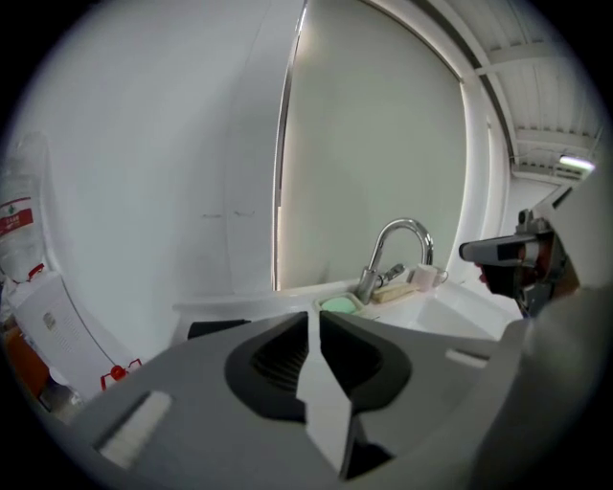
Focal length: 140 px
**From the camera, how far is the thin slit @ (313,321)? Use m. Format: JSON**
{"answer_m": 0.318}

**what depth is the point at (317,287) at
Use m. Format: JSON**
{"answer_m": 0.380}

**Has the point at (415,152) got more than 1.2m of space between it and the camera? Format: JSON**
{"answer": false}

**which is deeper the point at (258,230) or the point at (393,202)
Format: JSON**
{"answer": "point at (393,202)"}

**What distance is the point at (304,117) from the camera at? Use m. Format: JSON**
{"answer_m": 0.368}

**Estimate the camera's range to the point at (185,202). Use m. Format: JSON**
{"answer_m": 0.237}

